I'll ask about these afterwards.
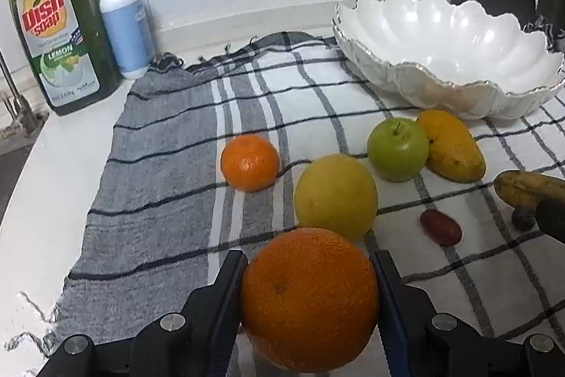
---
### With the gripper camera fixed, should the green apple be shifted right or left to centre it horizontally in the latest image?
left

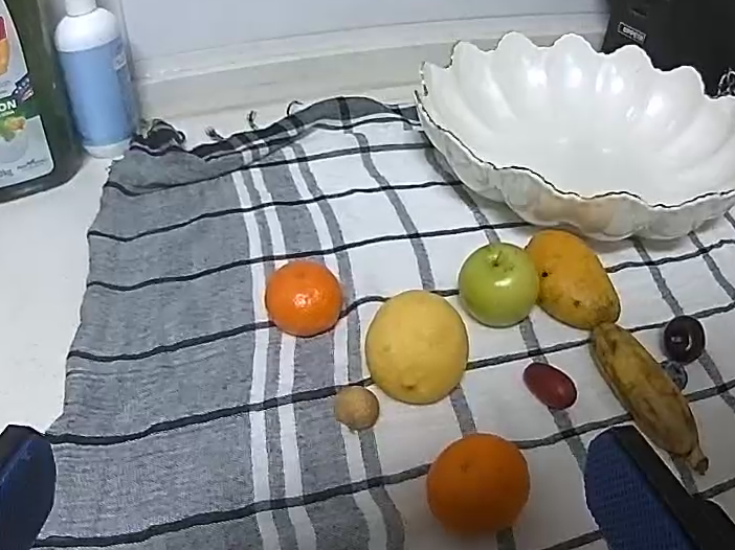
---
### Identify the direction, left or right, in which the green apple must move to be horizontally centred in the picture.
left

